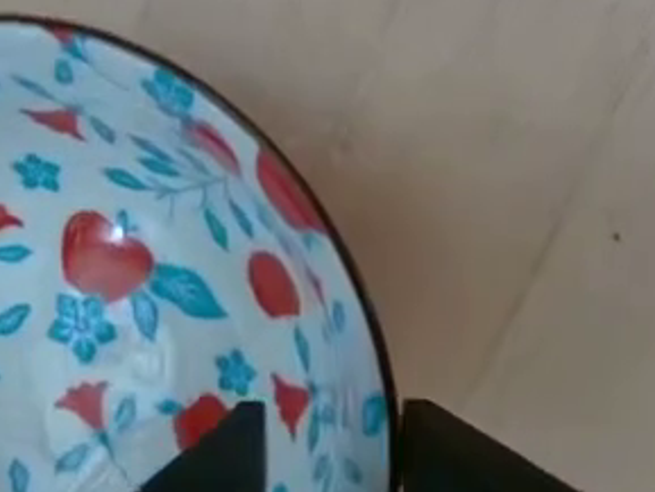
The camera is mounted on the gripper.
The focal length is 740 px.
Q: In three-dimensional space, how far apart are point (50, 209) and point (16, 107)?
A: 0.030m.
Q: the depth at point (50, 209)?
A: 0.144m.
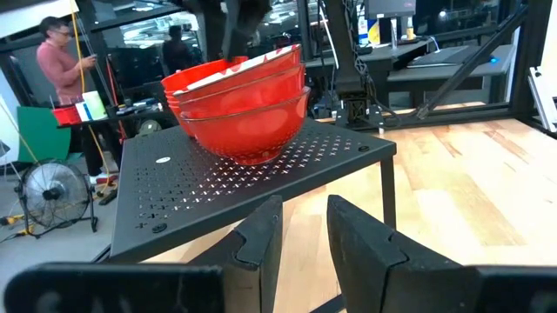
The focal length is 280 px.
Q: In three-dimensional space, how far apart are point (285, 153) and point (23, 14)?
A: 2.847m.
Q: the depth at point (23, 14)?
A: 2.084m.
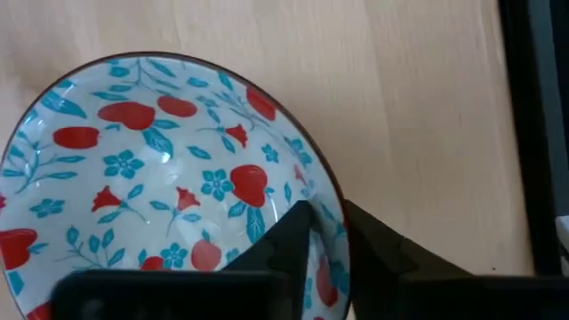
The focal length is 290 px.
Q: In three-dimensional space, how far apart are point (45, 148) and point (192, 20)?
A: 0.088m.
Q: the depth at point (192, 20)?
A: 0.144m.
